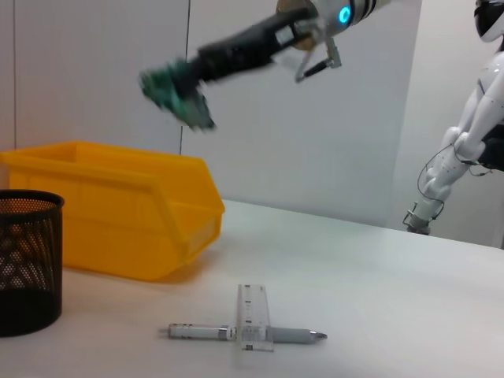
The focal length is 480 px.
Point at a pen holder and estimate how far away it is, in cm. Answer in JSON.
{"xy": [27, 264], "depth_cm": 39.1}
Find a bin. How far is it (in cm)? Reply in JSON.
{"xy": [119, 225], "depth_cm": 50.7}
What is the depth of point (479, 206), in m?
2.367
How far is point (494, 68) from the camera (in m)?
1.826
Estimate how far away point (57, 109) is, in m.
0.615
